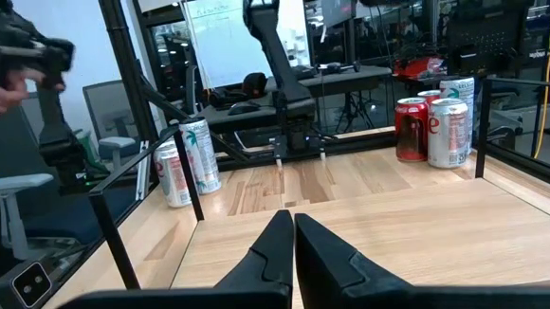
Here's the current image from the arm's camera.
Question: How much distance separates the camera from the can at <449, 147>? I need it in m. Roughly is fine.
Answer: 0.55 m.

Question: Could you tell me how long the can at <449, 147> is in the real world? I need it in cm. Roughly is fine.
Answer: 13 cm.

